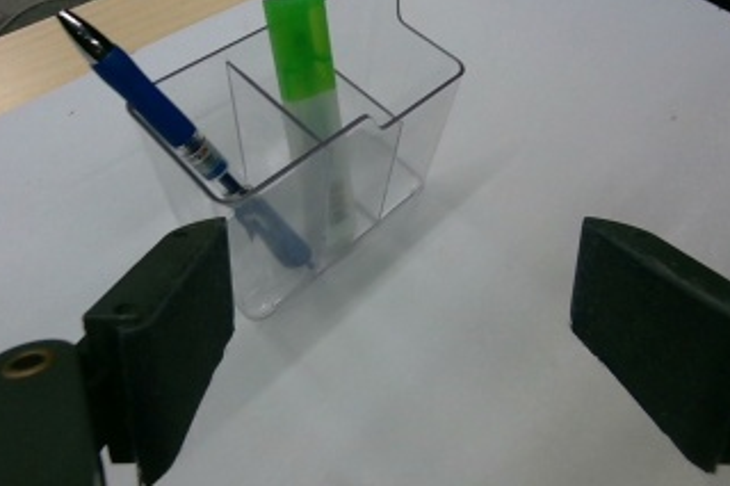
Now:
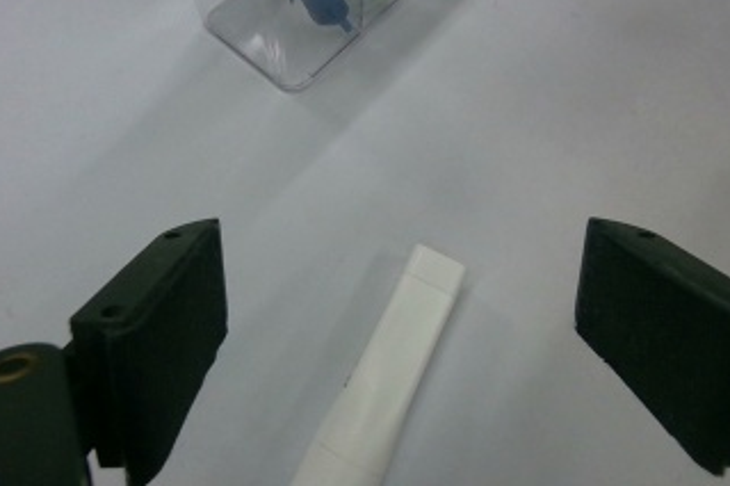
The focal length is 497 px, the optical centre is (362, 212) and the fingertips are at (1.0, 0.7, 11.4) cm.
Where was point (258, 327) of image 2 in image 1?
out of view
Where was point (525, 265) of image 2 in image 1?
out of view
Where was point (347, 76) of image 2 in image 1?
[307, 308]
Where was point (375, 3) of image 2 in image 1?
[336, 247]
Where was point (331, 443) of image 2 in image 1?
out of view
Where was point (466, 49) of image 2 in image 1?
[412, 291]
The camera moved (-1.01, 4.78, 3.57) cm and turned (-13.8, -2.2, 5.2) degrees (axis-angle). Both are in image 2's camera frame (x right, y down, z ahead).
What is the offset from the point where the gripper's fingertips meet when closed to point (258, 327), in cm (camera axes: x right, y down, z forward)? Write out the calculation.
Same point in image 1: out of view, so can't triangulate
Estimated depth ~ 17.6 cm
Right of the camera = (x - centre x) * depth / focal length = (258 - 362) * 17.6 / 497 = -3.7 cm
Down from the camera = (y - centre y) * depth / focal length = (327 - 212) * 17.6 / 497 = 4.1 cm
From the fingertips = (right, down, depth) - fingertips = (-3.7, 4.1, 17.6) - (1.0, 0.7, 11.4) = (-4.7, 3.4, 6.2) cm
Would closing now pinch that exact spot? no
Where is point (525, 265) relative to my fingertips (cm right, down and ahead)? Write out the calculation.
Same point in image 1: out of view, so can't triangulate
Estimated depth ~ 18.5 cm
Right of the camera = (x - centre x) * depth / focal length = (525 - 362) * 18.5 / 497 = 6.1 cm
Down from the camera = (y - centre y) * depth / focal length = (265 - 212) * 18.5 / 497 = 2.0 cm
From the fingertips = (right, down, depth) - fingertips = (6.1, 2.0, 18.5) - (1.0, 0.7, 11.4) = (5.1, 1.3, 7.1) cm
Would closing now pinch that exact spot? no
